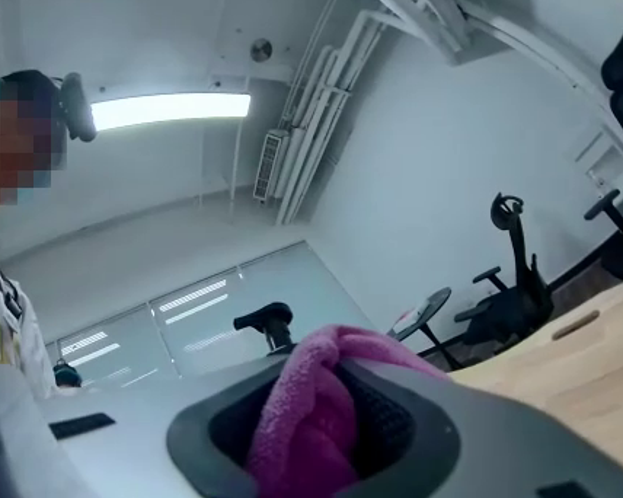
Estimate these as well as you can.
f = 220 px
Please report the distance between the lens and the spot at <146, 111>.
116.7cm
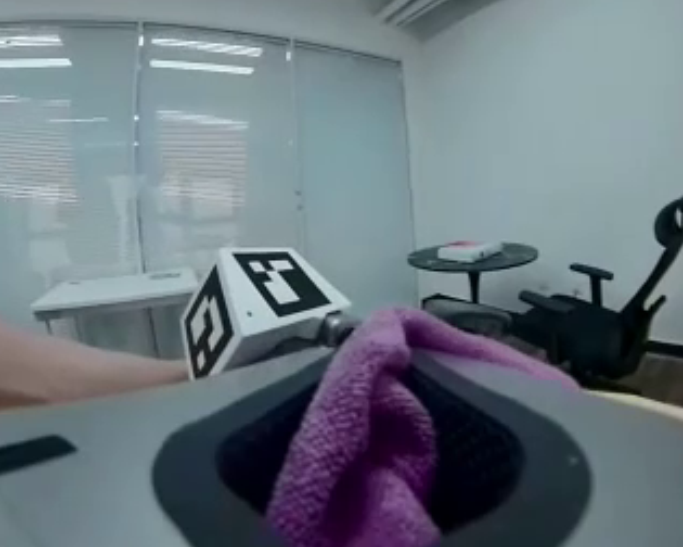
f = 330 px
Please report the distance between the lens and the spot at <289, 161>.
227.8cm
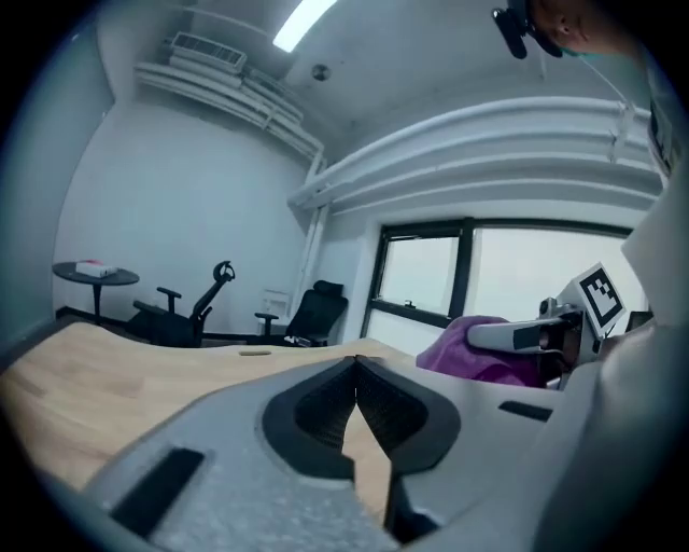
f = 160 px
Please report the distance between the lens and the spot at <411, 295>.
148.2cm
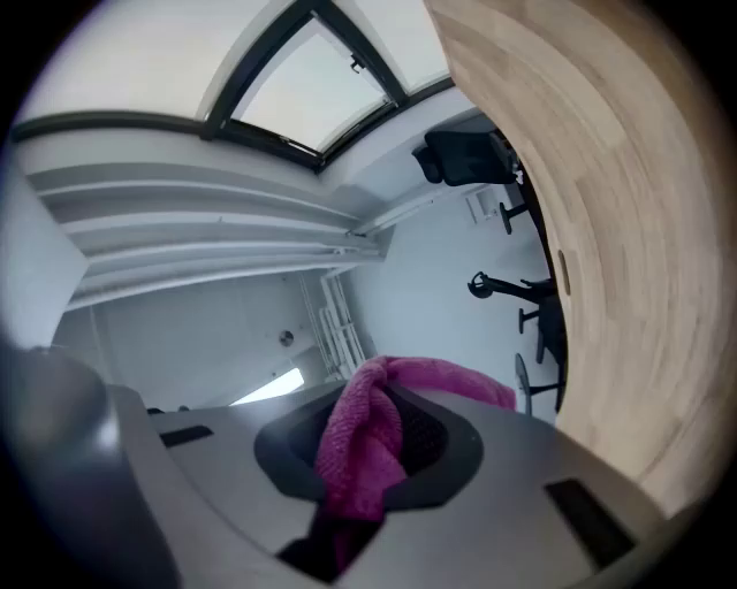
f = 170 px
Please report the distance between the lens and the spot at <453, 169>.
104.4cm
